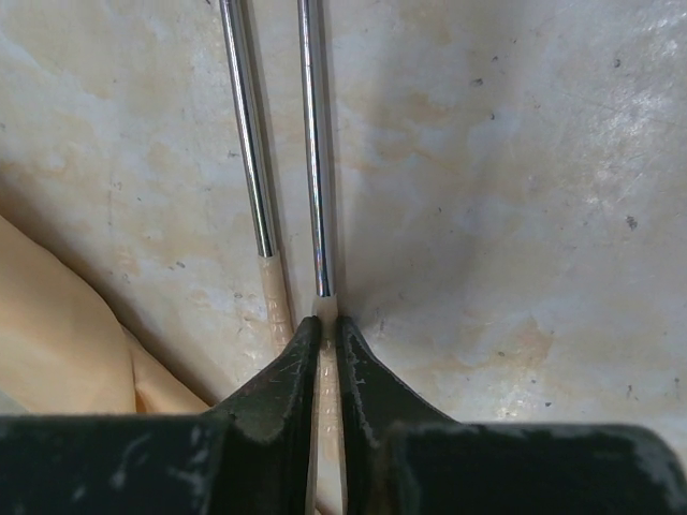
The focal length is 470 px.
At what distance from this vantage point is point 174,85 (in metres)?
0.121

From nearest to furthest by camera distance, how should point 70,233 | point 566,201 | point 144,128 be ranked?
point 566,201
point 144,128
point 70,233

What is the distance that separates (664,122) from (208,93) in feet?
0.344

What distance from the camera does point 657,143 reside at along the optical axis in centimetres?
9.6

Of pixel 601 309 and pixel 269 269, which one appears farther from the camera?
pixel 269 269

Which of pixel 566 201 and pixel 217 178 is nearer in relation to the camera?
pixel 566 201

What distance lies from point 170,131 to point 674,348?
14.8 centimetres

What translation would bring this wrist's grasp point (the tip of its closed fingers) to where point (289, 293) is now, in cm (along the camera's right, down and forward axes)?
(-1.3, -1.0, 0.1)

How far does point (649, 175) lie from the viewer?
0.100m

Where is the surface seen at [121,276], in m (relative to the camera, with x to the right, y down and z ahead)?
(-0.081, 0.007, 0.169)

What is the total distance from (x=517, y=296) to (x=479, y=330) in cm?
1.7

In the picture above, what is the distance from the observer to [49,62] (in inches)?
5.08

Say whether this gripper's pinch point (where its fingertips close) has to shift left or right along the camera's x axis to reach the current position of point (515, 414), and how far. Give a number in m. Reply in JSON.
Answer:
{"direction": "right", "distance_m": 0.060}

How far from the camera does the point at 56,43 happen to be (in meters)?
0.125

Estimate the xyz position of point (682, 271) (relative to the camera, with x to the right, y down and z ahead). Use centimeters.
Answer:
(8.0, 0.3, 10.9)

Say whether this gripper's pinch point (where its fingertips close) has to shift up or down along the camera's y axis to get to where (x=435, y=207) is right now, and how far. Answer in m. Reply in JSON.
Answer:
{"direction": "up", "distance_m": 0.034}

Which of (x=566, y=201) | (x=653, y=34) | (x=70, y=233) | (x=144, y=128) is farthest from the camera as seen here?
(x=70, y=233)

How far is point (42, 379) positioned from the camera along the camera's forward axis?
0.176 metres

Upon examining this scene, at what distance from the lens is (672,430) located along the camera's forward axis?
135 mm

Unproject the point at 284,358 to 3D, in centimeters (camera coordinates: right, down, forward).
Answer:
(-1.3, 2.3, 10.5)

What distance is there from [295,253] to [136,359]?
0.266 ft

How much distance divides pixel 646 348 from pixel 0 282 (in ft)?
0.632

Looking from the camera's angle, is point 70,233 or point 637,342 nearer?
point 637,342

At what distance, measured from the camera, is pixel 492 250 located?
0.121 meters

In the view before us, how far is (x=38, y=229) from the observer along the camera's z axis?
0.555ft

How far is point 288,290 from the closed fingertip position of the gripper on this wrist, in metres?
0.017

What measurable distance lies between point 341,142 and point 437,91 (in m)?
0.026
